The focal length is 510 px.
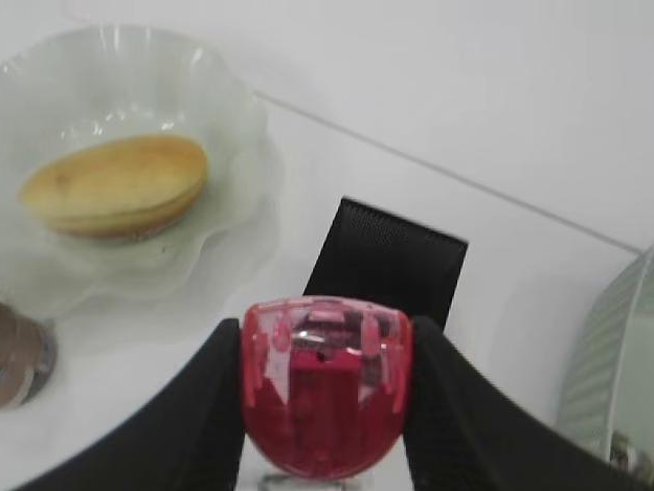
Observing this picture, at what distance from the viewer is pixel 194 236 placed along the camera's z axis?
35.4 centimetres

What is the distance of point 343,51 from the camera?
18.00 inches

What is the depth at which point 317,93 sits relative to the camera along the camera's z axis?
44.0cm

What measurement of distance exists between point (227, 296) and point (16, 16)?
0.329 meters

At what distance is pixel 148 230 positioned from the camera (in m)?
0.354

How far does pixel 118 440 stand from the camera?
73 millimetres

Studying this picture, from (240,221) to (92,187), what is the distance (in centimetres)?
9.4

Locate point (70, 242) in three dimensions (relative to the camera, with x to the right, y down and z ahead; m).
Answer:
(-0.182, -0.002, 0.367)

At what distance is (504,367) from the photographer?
0.356 meters

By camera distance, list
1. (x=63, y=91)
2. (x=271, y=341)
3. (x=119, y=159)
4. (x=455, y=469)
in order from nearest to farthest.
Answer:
1. (x=455, y=469)
2. (x=271, y=341)
3. (x=119, y=159)
4. (x=63, y=91)

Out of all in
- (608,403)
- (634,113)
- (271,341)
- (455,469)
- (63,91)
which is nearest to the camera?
(455,469)

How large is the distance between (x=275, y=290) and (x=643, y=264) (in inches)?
9.10

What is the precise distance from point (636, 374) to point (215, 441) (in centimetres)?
35.7

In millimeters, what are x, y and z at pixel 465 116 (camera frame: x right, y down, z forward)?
(117, -109, 433)

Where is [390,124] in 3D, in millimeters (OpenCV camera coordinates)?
(54, -103, 430)

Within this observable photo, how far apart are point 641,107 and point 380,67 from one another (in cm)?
22.7

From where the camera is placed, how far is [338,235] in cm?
27.7

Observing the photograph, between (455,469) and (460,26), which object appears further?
(460,26)

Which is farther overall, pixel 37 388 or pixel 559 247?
pixel 559 247

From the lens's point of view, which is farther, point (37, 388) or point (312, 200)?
point (312, 200)

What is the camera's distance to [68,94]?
38.6 centimetres

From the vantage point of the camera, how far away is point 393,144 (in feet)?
1.387

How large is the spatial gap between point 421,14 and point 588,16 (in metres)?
0.158
